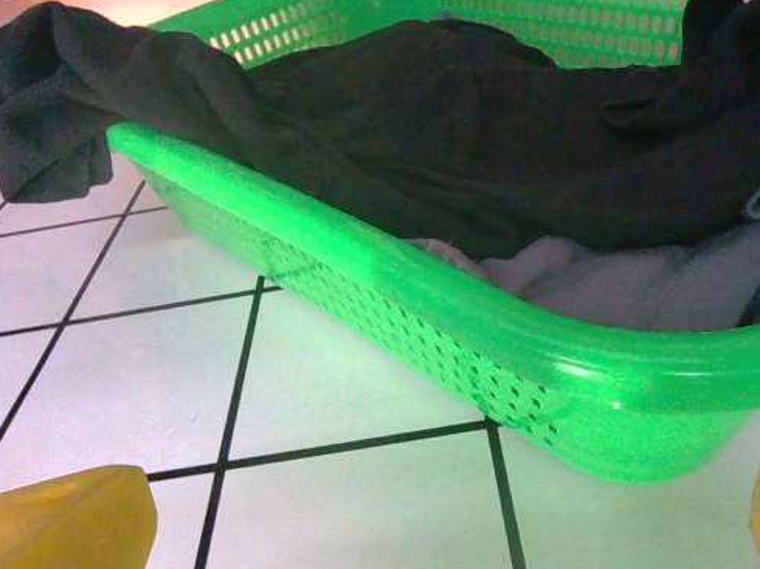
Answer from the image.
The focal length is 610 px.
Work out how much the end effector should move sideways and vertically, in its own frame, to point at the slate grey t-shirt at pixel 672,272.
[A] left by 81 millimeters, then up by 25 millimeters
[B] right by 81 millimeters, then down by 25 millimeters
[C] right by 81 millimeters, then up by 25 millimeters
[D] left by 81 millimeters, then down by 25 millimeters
[B] right by 81 millimeters, then down by 25 millimeters
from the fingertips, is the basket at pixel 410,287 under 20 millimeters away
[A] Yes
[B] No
[B] No
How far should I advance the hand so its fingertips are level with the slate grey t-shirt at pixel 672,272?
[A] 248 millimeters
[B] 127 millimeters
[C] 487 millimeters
[B] 127 millimeters
